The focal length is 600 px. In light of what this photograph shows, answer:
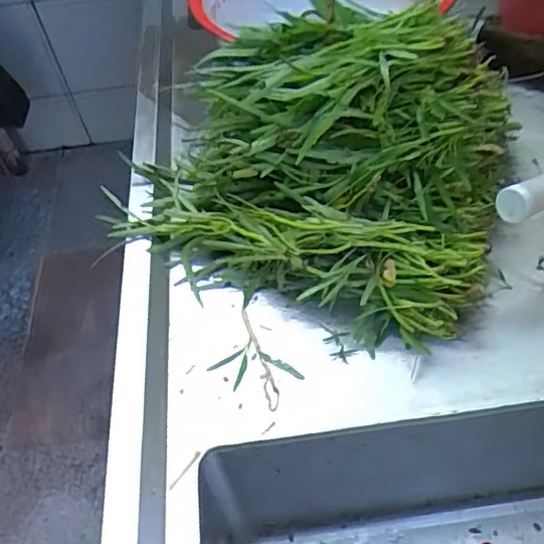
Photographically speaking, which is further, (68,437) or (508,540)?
(68,437)

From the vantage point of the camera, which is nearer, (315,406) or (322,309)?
(315,406)

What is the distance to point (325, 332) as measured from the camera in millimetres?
632

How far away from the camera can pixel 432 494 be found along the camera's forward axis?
2.445ft

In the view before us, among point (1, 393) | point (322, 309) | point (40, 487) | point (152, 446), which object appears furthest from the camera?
point (1, 393)

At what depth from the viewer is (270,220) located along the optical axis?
62.8 centimetres

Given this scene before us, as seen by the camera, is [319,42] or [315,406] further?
[319,42]

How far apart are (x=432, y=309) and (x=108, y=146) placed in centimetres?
166.1

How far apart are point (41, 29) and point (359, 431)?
1.67 m

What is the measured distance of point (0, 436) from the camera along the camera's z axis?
145.2 cm

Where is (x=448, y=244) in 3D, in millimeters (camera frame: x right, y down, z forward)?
(176, -27, 594)

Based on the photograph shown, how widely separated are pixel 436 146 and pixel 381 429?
29.0 cm

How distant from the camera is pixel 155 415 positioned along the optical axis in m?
0.57

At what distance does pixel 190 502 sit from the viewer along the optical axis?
1.742 feet

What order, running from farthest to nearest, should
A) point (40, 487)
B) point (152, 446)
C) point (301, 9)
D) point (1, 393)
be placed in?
point (1, 393) > point (40, 487) > point (301, 9) > point (152, 446)

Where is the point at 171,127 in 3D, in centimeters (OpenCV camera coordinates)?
(-14.6, -21.0, 87.1)

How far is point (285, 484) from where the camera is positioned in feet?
2.13

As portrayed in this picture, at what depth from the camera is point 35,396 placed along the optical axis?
1.51 metres

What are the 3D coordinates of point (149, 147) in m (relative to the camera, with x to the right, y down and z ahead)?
(-0.167, -0.170, 0.819)

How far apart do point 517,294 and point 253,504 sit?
0.37 m

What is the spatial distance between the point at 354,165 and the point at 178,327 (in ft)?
0.83

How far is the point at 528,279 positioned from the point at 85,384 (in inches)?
44.17

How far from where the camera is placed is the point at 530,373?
57.3cm
